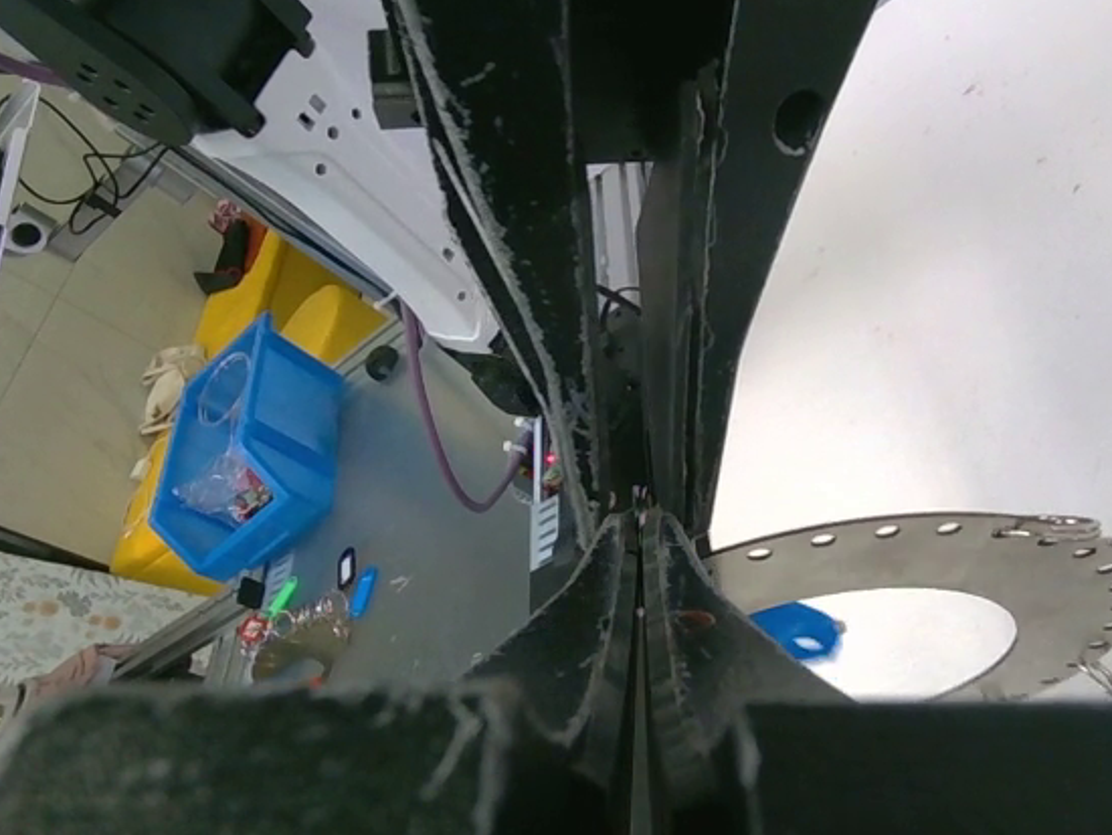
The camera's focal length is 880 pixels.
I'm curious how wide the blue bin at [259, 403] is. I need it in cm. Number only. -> 24.4
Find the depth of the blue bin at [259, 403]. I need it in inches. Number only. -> 33.9
